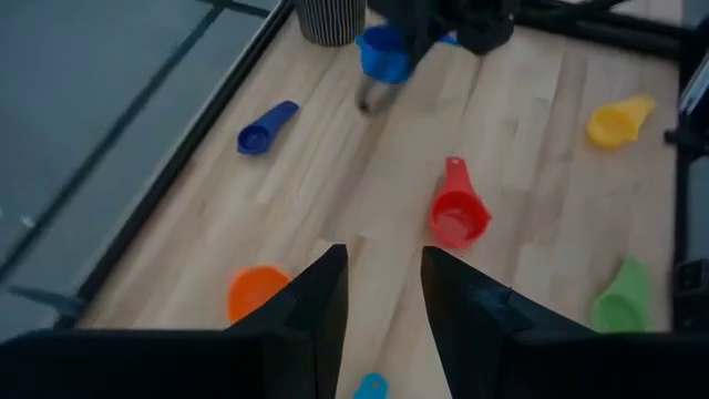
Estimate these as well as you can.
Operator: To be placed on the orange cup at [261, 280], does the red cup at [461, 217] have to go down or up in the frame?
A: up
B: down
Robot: B
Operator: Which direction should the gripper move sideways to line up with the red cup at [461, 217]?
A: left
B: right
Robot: B
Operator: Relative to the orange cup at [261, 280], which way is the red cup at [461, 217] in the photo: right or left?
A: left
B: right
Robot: B
